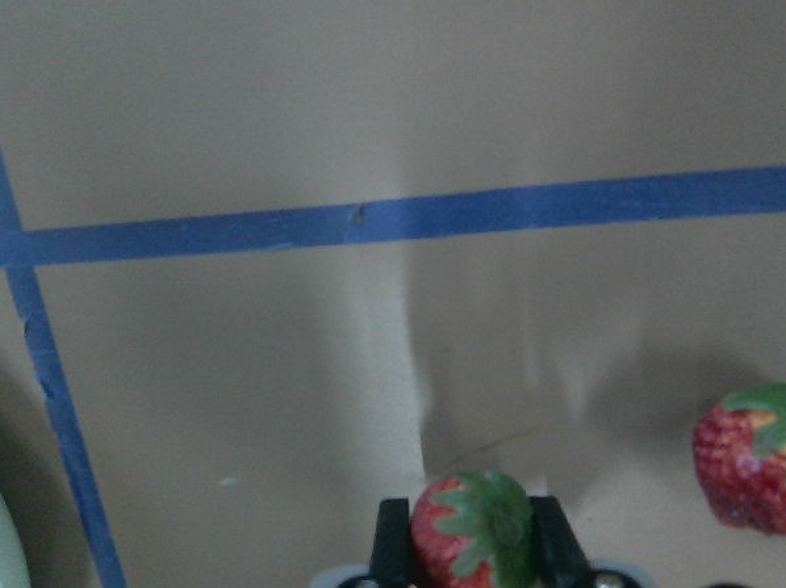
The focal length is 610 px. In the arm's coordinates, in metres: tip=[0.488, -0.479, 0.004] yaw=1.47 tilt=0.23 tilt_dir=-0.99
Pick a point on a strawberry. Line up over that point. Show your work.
Strawberry: at (766, 446)
Going straight down, the gripper lands at: (468, 536)
Gap right in the picture ≈ 0.062 m
Gap up in the picture ≈ 0.039 m
Picture right, in the arm's axes = (cos(yaw), sin(yaw)) = (cos(1.47), sin(1.47)) = (0.101, 0.995)
Picture up, in the arm's axes = (-sin(yaw), cos(yaw)) = (-0.995, 0.101)
Move = gap right × picture right + gap up × picture up = 0.062 × (0.101, 0.995) + 0.039 × (-0.995, 0.101) = (-0.033, 0.066) m
Target = tip + move = (0.488, -0.479) + (-0.033, 0.066) = (0.455, -0.413) m
Distance to move = √((-0.033)² + 0.066²) = 0.074 m
Lined up to begin with (within 0.02 m)? 0.074 ≥ 0.02, so no
